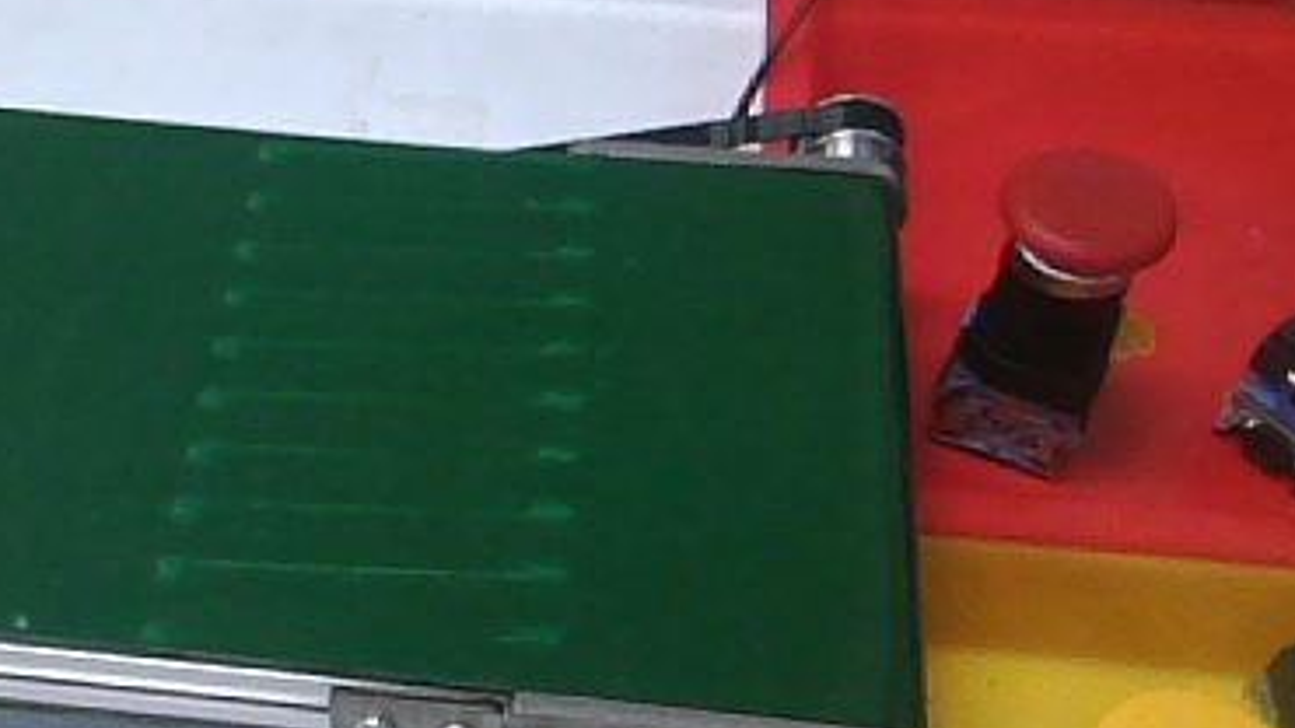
In the wrist camera image, which vertical direction is the red button at pixel 1093,211 from the red tray at pixel 1254,36? Reply with down or up. Answer in JSON.
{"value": "down"}

Does the red button at pixel 1093,211 exceed the width that fits between gripper fingers opened to 20 mm? Answer in JSON.
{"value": true}

Does the red button at pixel 1093,211 need to be pushed right or left to be horizontally centred in the photo? Answer in JSON.
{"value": "left"}

